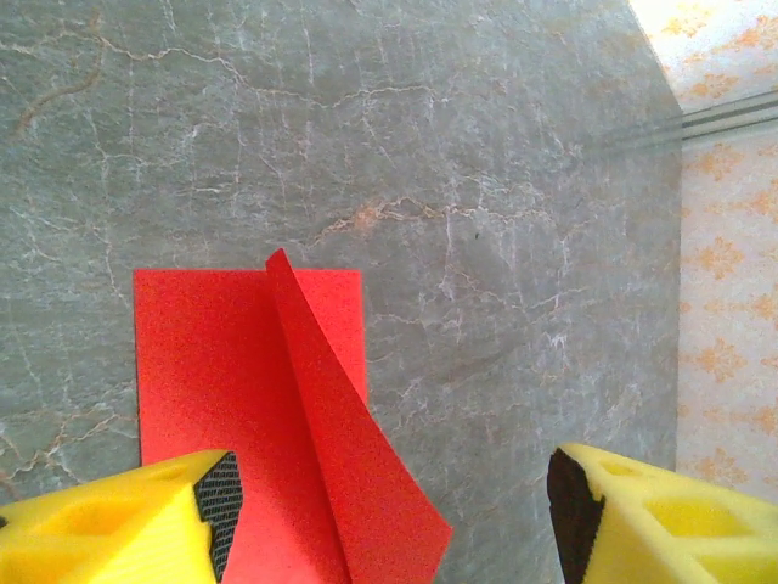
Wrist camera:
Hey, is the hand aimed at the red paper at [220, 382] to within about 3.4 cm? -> no
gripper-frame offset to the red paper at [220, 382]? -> 5.7 cm to the left, 2.6 cm down, 6.3 cm forward
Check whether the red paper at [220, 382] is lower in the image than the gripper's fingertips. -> no
